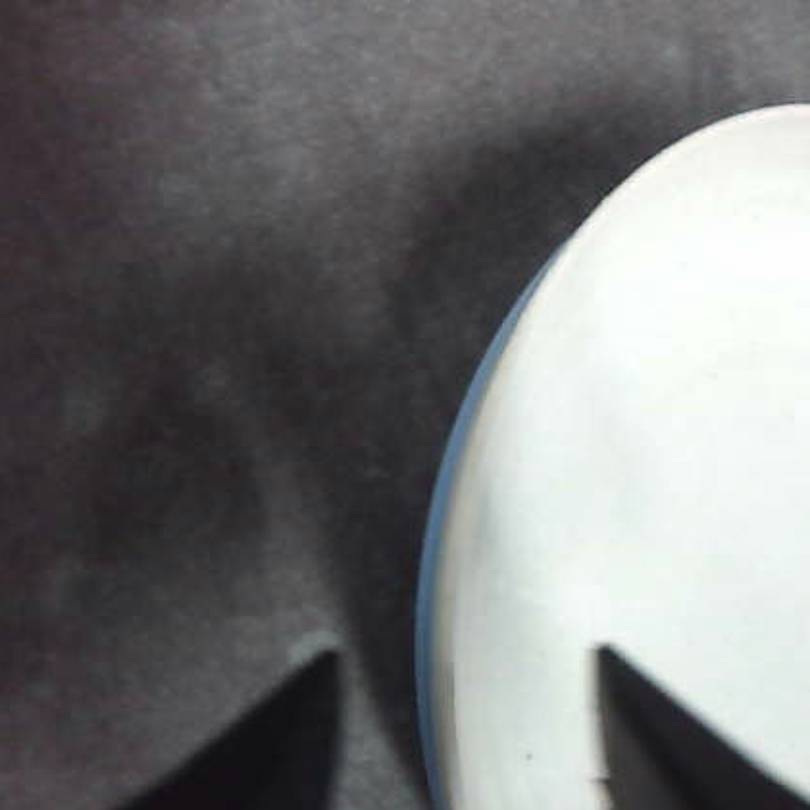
Tell me the distance from the viewpoint to the white plate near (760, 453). [inches] Return JSON.
=> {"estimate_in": 8}
Looking at the gripper, is the white plate off to its left or its right? Return JSON.
=> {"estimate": "right"}
